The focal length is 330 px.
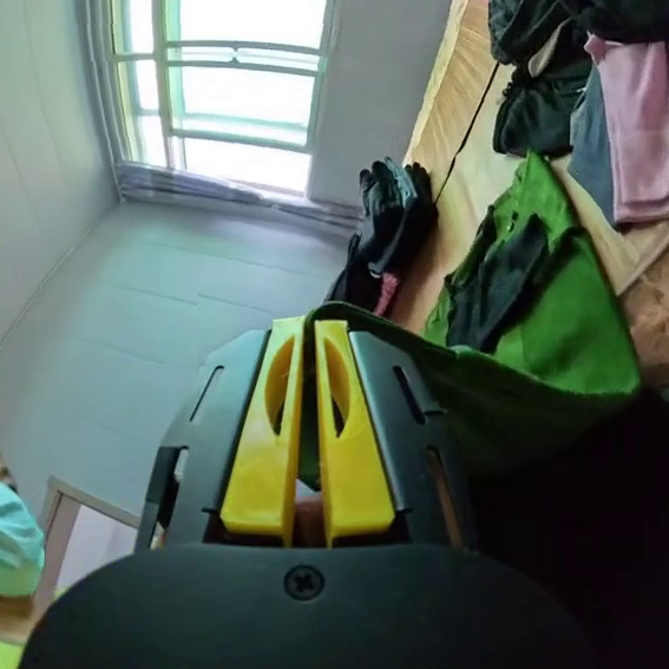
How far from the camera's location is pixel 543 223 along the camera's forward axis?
1.331 feet

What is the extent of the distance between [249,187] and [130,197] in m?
1.46

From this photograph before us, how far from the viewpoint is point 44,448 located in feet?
5.45

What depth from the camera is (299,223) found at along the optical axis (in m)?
3.15

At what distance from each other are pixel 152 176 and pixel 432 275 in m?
3.21

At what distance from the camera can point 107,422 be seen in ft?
6.13

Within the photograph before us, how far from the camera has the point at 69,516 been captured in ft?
5.40

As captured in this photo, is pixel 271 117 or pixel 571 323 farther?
pixel 271 117

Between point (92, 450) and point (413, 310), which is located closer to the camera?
point (413, 310)

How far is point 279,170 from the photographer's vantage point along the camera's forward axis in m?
2.91

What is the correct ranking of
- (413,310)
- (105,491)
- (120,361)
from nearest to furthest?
(413,310) < (105,491) < (120,361)

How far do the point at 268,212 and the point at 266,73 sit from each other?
1.33 meters

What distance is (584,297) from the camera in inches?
12.88

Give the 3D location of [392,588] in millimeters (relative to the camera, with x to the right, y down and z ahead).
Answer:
(10, 41, 44)

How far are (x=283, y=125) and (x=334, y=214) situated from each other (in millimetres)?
933

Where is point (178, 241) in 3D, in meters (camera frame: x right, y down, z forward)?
(-1.483, -0.896, 2.867)

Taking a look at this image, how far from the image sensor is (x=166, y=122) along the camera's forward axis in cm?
249.4

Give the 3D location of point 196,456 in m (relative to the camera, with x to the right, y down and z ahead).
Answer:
(-0.031, 0.028, 0.069)

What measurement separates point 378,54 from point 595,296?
2.46 meters

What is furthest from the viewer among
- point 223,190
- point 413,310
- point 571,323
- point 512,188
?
point 223,190

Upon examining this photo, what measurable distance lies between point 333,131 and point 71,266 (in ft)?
8.96

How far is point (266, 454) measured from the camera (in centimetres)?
7.1

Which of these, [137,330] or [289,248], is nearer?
[137,330]
